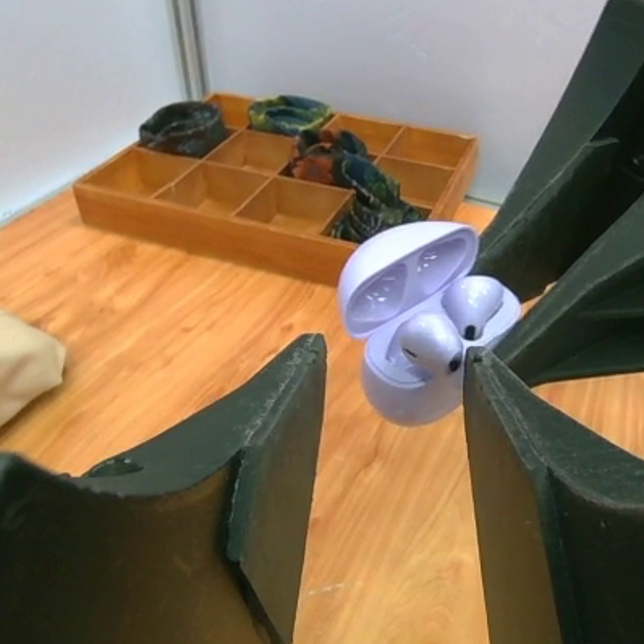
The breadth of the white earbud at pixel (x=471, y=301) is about 1.3 centimeters.
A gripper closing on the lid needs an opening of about 2.1 centimeters.
